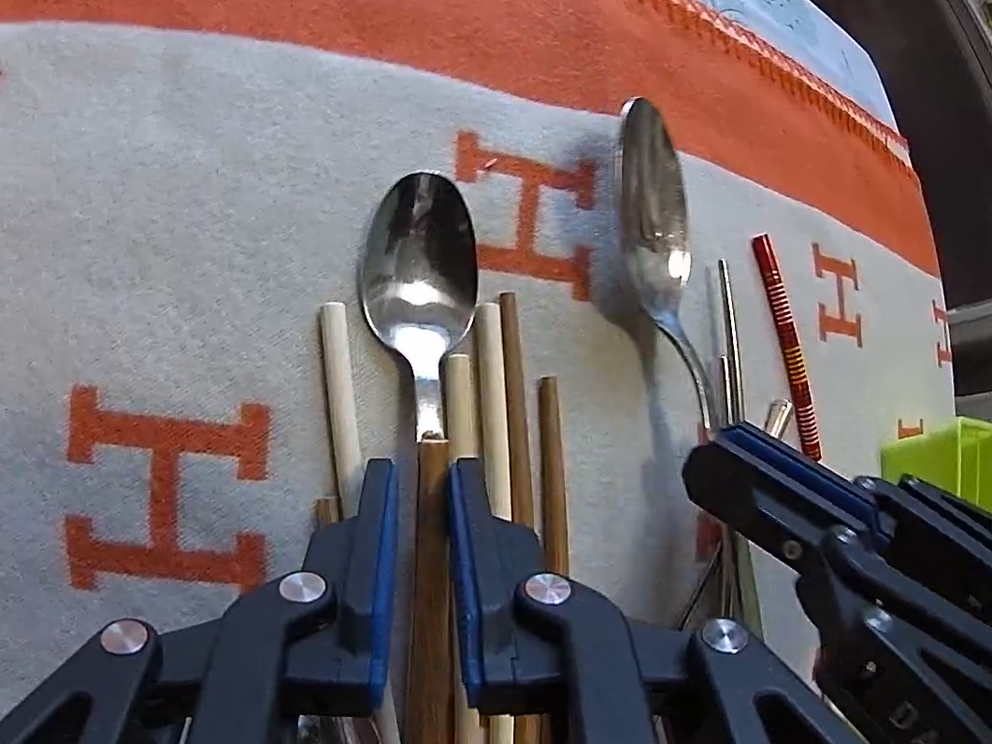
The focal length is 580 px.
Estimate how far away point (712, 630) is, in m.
0.065
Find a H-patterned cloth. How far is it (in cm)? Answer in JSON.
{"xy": [48, 149], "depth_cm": 11.5}
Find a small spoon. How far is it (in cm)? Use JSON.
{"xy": [416, 288], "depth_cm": 13.4}
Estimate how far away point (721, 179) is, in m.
0.190
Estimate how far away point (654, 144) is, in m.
0.146
